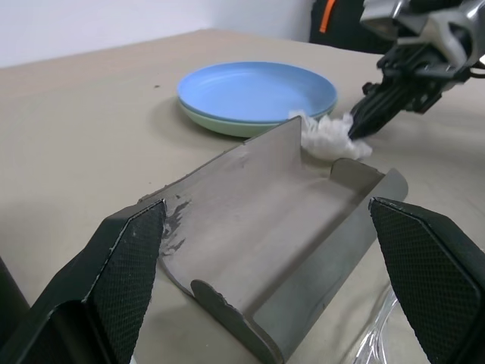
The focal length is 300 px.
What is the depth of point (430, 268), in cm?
7.0
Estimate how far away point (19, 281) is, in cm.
17.3
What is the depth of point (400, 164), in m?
0.269
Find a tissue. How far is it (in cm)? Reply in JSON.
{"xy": [326, 136], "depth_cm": 26.8}
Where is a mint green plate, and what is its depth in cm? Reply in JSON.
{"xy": [228, 125], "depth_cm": 31.0}
